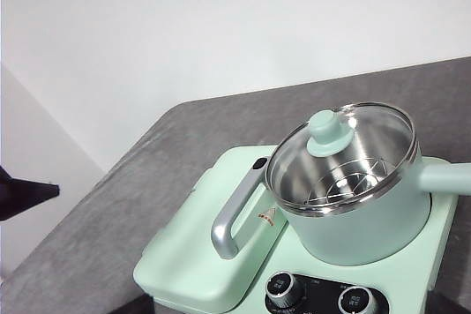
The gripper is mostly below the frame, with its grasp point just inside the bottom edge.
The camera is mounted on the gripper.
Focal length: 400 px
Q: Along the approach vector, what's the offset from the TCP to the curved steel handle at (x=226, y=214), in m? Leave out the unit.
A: 0.31
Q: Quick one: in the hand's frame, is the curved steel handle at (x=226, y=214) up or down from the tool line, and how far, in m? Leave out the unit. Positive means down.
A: 0.09
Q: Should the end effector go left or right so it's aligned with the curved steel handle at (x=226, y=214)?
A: left
